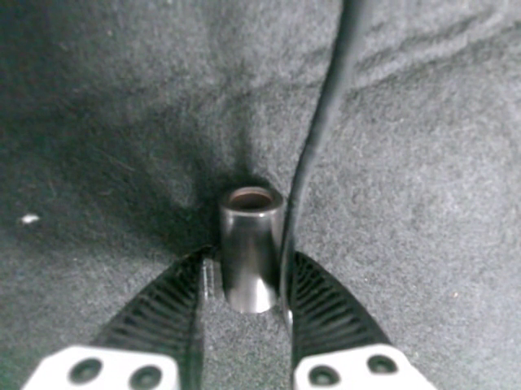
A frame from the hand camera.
In camera coordinates, the dark metal sleeve has a depth of 4.5 inches.
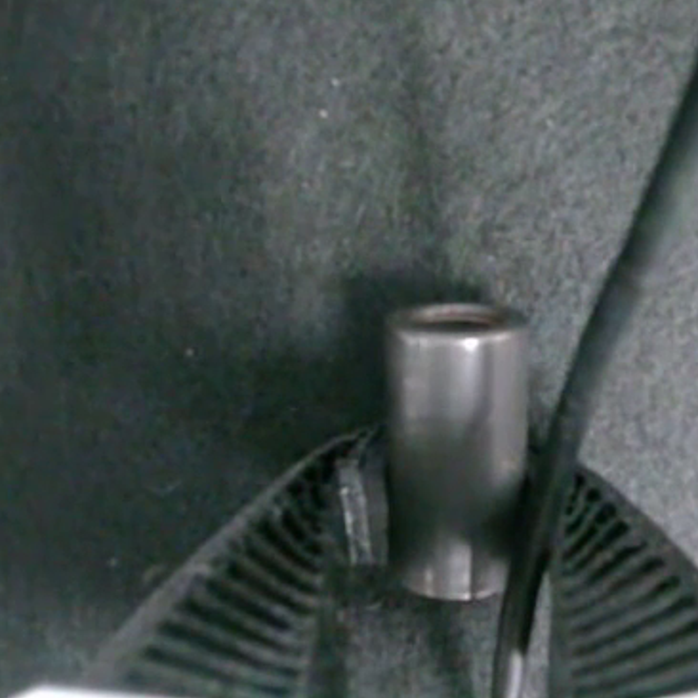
In camera coordinates, the dark sleeve has a depth of 4.1 inches.
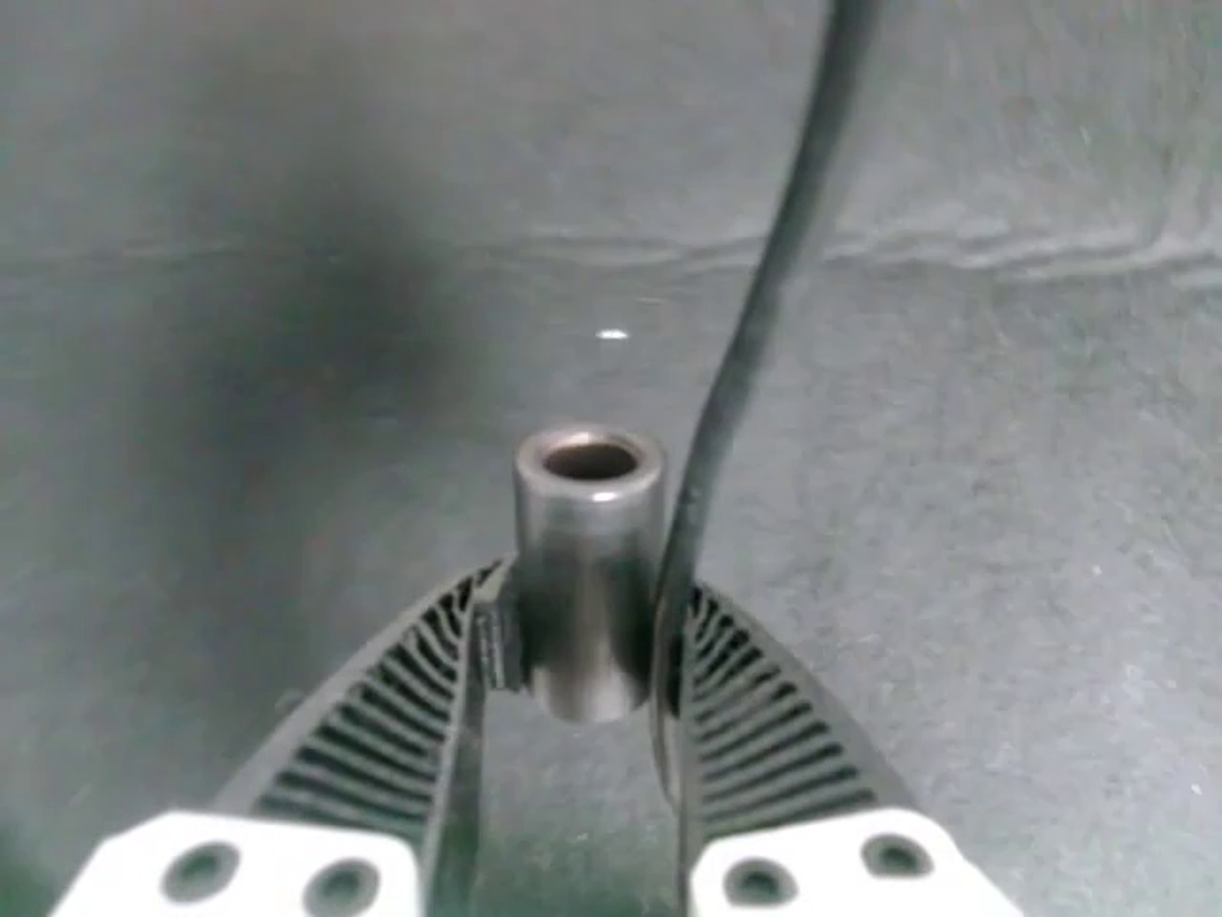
In camera coordinates, the black sleeve has a depth of 4.5 inches.
